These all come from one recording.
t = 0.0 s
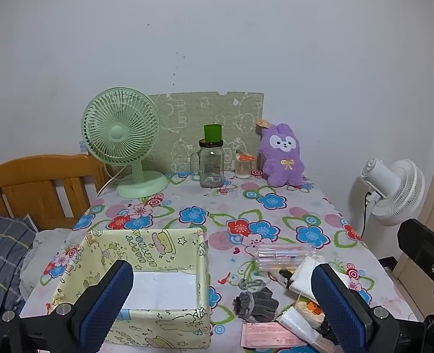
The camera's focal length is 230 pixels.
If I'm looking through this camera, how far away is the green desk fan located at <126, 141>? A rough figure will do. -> 21 in
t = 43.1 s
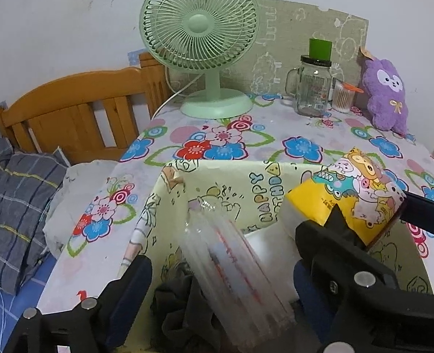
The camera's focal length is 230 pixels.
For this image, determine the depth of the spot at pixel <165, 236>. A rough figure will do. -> 6 in
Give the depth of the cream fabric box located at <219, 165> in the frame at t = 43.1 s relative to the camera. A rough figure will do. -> 7 in
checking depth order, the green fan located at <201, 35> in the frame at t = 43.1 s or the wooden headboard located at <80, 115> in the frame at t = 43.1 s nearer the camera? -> The green fan
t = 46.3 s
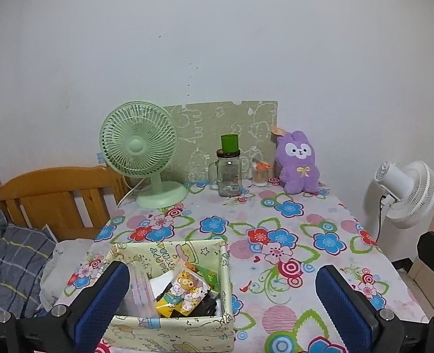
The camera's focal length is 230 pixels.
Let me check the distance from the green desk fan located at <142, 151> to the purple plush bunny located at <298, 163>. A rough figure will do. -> 18 in
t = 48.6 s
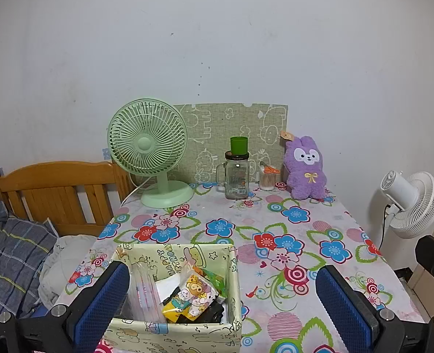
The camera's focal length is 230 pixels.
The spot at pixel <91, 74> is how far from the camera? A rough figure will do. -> 27 in
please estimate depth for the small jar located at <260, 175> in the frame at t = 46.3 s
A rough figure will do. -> 29 in
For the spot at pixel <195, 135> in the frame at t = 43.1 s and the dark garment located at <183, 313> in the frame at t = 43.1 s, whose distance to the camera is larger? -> The spot at pixel <195, 135> in the frame at t = 43.1 s
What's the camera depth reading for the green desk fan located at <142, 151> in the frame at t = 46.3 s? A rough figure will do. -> 22 in
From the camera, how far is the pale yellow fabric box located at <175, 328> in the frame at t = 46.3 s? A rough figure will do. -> 8 in
